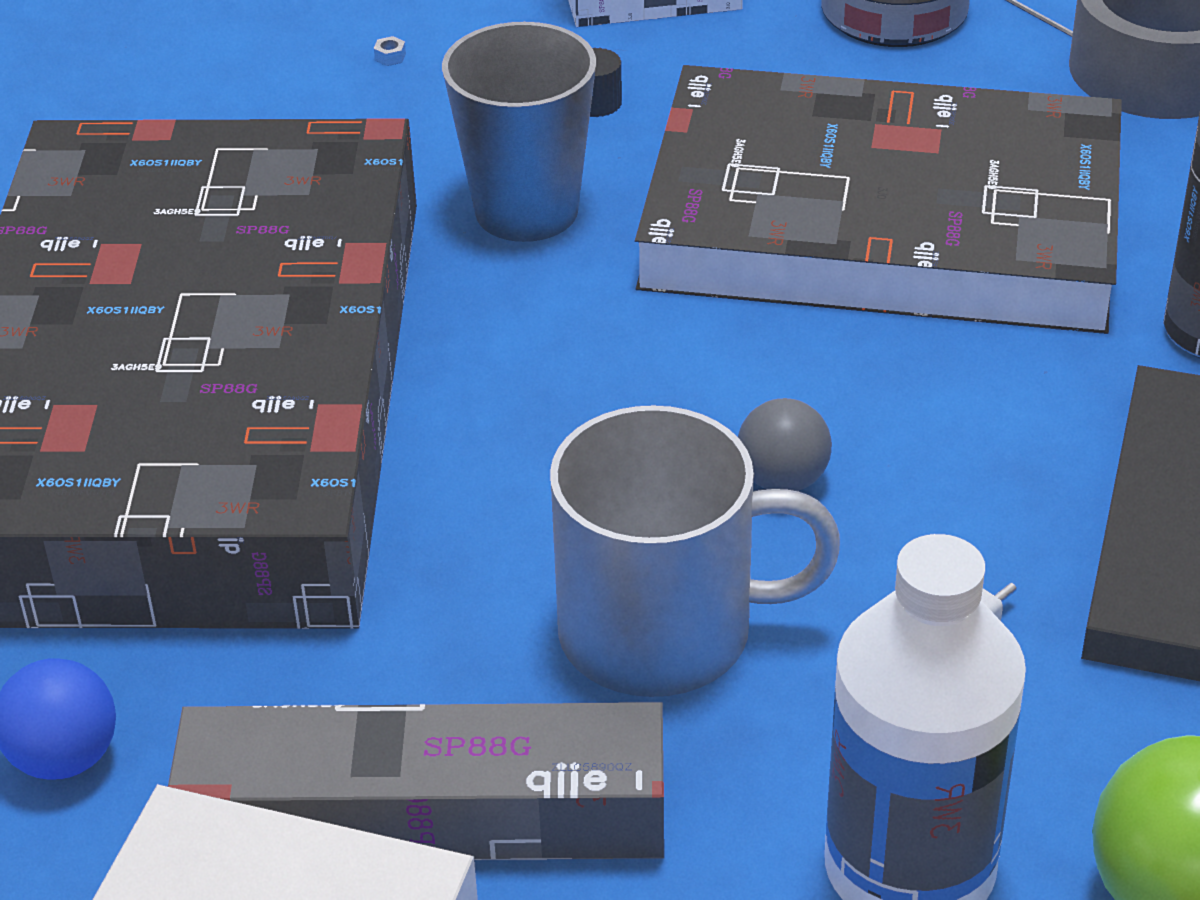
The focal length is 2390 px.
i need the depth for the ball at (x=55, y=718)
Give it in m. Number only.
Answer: 0.940
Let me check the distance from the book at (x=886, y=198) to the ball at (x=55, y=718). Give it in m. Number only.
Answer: 0.500
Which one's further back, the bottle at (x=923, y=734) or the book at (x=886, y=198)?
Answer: book
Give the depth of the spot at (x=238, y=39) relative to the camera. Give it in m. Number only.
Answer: 1.383
